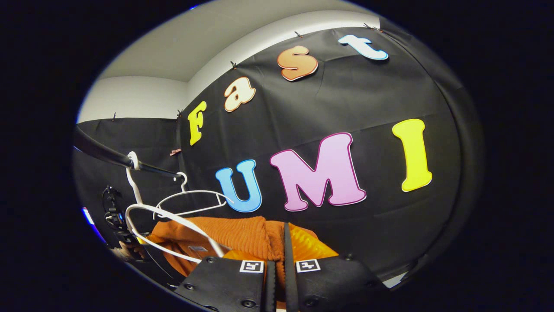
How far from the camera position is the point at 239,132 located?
2.175 feet

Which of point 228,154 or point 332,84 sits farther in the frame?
point 228,154

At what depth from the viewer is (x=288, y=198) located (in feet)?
1.81

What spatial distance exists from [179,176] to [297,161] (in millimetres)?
461

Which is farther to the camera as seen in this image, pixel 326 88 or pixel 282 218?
pixel 282 218

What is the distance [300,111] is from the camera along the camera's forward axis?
50.5 centimetres

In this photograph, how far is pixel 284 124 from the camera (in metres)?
0.54

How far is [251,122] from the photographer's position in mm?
624

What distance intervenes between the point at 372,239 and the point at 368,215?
14.4cm

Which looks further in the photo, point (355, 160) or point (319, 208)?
point (319, 208)

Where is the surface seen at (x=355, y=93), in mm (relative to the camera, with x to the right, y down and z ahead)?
(286, -276, 396)

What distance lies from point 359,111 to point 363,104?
1.46 inches

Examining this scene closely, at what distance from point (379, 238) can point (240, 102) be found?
0.97 metres

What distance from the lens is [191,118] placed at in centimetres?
89.0

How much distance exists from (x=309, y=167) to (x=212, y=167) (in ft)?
1.94

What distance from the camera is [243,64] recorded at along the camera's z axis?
25.80 inches

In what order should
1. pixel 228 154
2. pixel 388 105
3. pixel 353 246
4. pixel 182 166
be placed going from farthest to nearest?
pixel 182 166
pixel 228 154
pixel 353 246
pixel 388 105

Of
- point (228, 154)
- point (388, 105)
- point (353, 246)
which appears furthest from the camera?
point (228, 154)

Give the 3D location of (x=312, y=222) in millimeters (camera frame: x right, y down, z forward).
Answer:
(141, 290, 502)

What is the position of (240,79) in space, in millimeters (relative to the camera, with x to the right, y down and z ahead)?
(-215, -524, 659)

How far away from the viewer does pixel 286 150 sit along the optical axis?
53.9 centimetres

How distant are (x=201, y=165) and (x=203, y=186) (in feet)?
0.56

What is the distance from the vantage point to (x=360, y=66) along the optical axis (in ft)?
1.19
